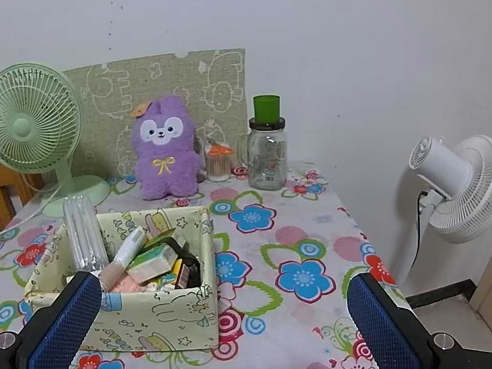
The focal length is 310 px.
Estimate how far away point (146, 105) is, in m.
0.641
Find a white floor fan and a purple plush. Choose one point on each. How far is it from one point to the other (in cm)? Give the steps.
White floor fan: pixel (470, 176), depth ≈ 55.6 cm
Purple plush: pixel (163, 133), depth ≈ 61.0 cm
Offset in the image plane ≈ 71.5 cm
Depth offset = 61.0 − 55.6 = 5.4 cm
Straight-line distance = √(offset in the image plane² + depth offset²) = √(71.5² + 5.4²) = 71.7 cm
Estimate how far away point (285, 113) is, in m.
0.697
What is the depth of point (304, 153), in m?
0.742
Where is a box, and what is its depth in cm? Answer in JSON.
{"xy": [177, 320], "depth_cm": 27.0}
